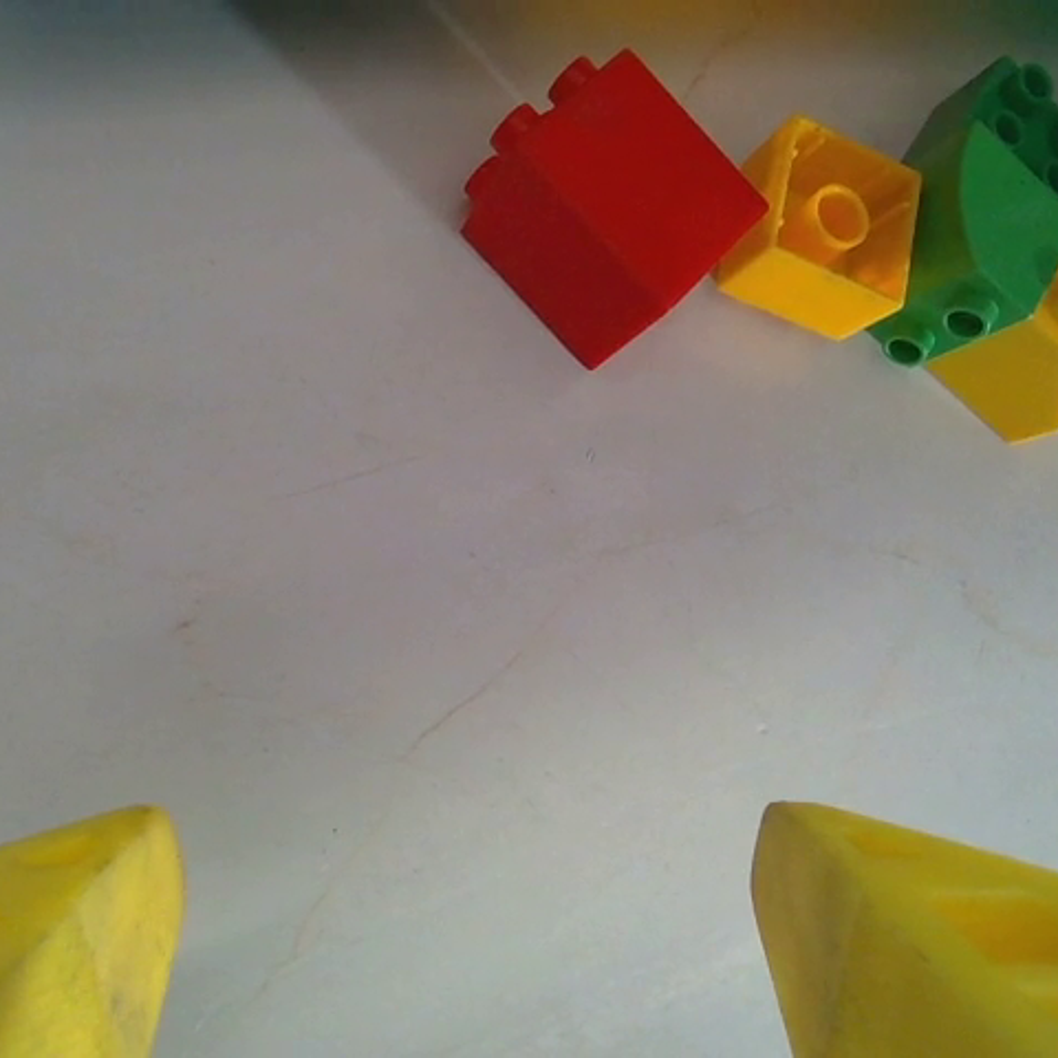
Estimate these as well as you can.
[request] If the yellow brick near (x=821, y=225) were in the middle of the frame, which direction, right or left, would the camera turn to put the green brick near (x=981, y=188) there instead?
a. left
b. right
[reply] b
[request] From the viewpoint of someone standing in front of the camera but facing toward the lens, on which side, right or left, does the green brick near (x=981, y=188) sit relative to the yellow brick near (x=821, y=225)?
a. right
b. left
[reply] b
